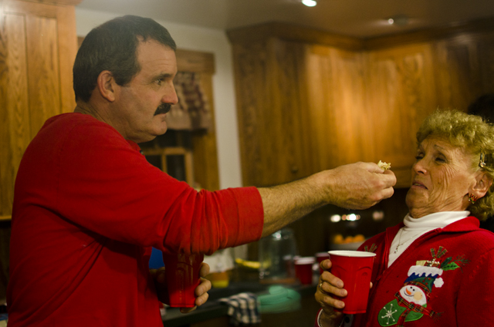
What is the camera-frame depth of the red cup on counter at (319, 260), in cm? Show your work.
Edge pixels: (316, 252), (322, 272)
Actual size across the view ≈ 14.3 cm
Size in the image = sqrt((322 - 316)^2 + (272 - 252)^2) = 21 px
Focal length ≈ 480 px
Distance from the camera = focal length * actual size / size in the image = 480 * 14.3 / 21 = 326.9 cm
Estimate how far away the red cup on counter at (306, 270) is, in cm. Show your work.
Edge pixels: (304, 256), (304, 284)
Actual size across the view ≈ 17.6 cm
Size in the image = 284 - 256 = 28 px
Distance from the camera = focal length * actual size / size in the image = 480 * 17.6 / 28 = 301.7 cm
